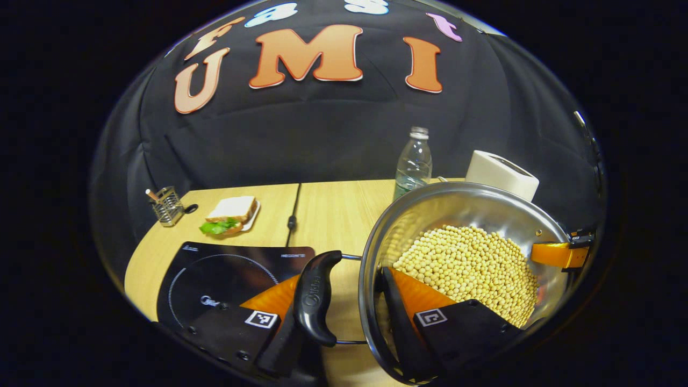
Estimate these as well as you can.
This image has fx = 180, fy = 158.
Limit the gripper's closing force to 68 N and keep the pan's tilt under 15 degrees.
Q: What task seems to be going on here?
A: A gripper seems to be handling a metal pan filled with small round beans.
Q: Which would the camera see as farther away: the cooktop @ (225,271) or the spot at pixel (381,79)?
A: the spot at pixel (381,79)
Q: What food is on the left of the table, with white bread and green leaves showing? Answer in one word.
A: Sandwich
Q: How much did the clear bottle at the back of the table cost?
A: Can't tell from the photo.
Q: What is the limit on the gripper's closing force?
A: The gripper's closing force is limited to 68 N.
